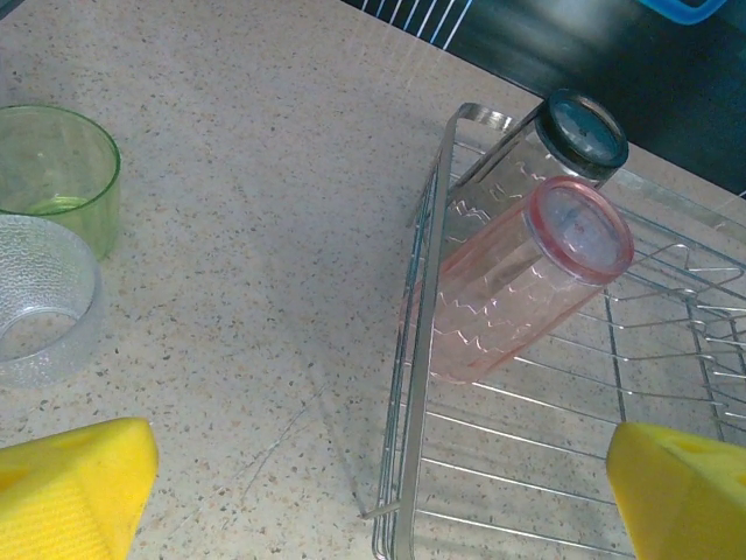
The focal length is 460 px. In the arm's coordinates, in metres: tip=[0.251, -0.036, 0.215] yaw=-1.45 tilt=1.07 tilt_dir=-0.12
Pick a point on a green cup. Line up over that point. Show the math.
Green cup: at (58, 165)
Going straight down, the gripper lands at: (240, 512)
Error right in the image ≈ -0.144 m
Error up in the image ≈ 0.185 m
Image right, in the arm's axes = (cos(yaw), sin(yaw)) = (cos(-1.45), sin(-1.45)) = (0.121, -0.993)
Image up, in the arm's axes = (-sin(yaw), cos(yaw)) = (0.993, 0.121)
Move = error right * image right + error up * image up = -0.144 * (0.121, -0.993) + 0.185 * (0.993, 0.121) = (0.166, 0.165) m
Goal = tip + move = (0.251, -0.036) + (0.166, 0.165) = (0.417, 0.129) m
Distance to move = sqrt(0.166^2 + 0.165^2) = 0.234 m
Lined up to begin with (within 0.02 m)? 0.234 >= 0.02, so no
